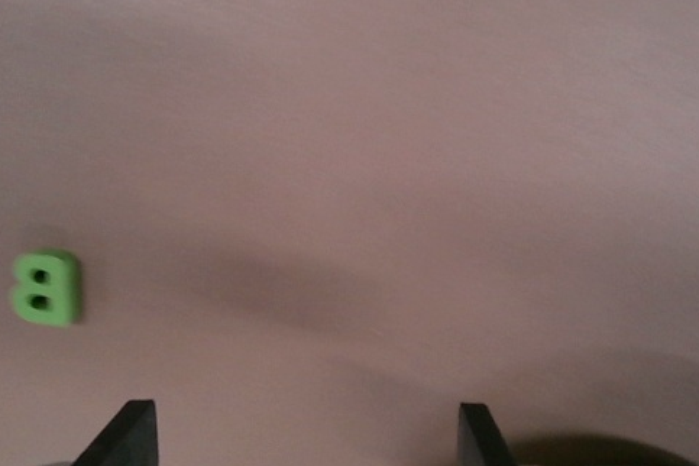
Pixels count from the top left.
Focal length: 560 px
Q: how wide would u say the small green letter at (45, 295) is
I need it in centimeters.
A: 2.4 cm
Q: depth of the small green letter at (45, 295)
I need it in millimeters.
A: 232 mm
